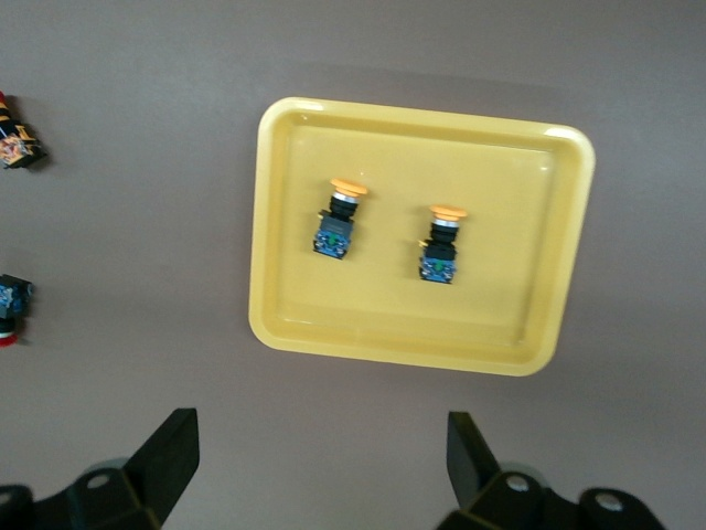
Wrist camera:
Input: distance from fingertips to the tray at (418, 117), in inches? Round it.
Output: Something like 13 inches.
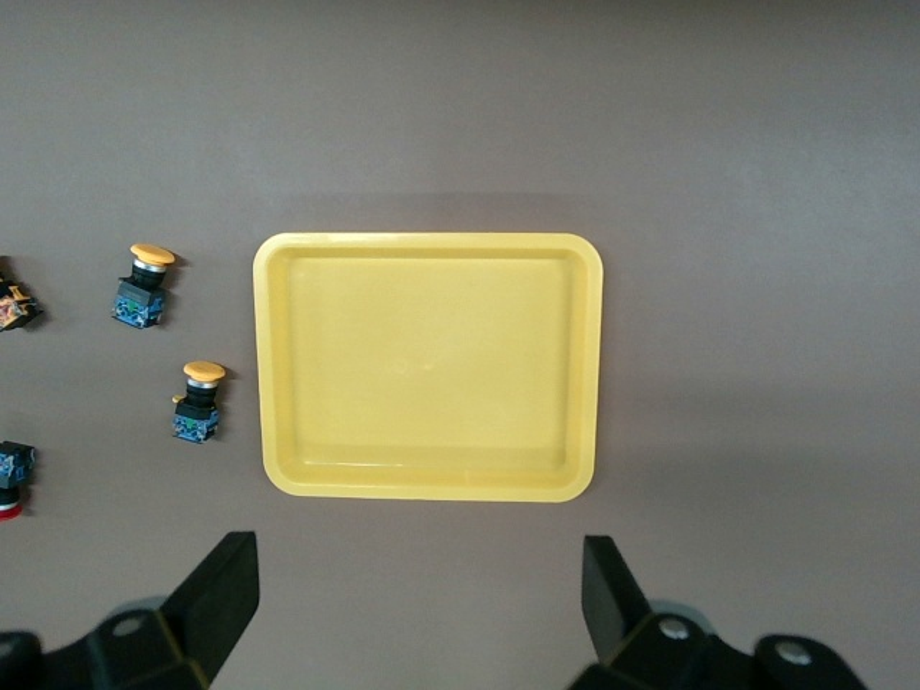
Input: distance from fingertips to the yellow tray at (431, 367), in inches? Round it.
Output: Something like 16 inches.
